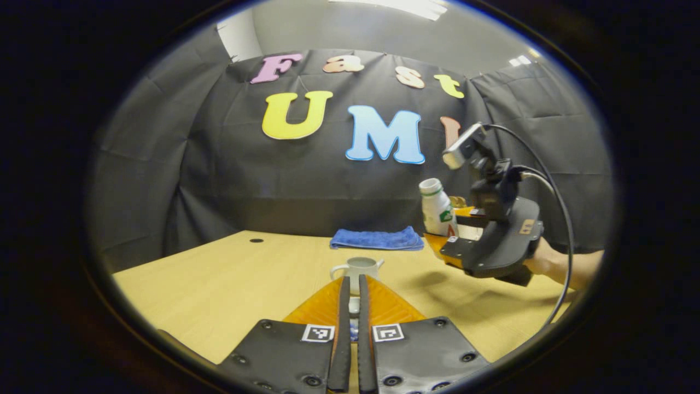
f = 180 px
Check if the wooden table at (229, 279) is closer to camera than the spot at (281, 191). Yes.
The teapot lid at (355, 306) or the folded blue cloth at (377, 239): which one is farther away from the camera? The folded blue cloth.
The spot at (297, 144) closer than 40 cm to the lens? No.
